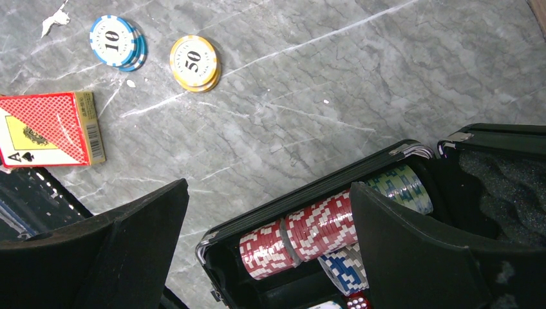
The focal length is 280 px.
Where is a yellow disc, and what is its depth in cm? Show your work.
Position in the image: (192, 60)
Edges: (193, 35), (193, 86)
Span in pixels = 86 − 35 = 51 px
Real span ≈ 4.0 cm
Depth = focal length × real span / span in pixels = 280 × 4.0 / 51 = 22.0 cm
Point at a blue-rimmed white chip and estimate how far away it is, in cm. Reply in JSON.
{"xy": [112, 38], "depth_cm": 22.9}
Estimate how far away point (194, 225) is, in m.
0.27
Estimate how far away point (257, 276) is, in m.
0.22
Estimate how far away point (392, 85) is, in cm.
22.0
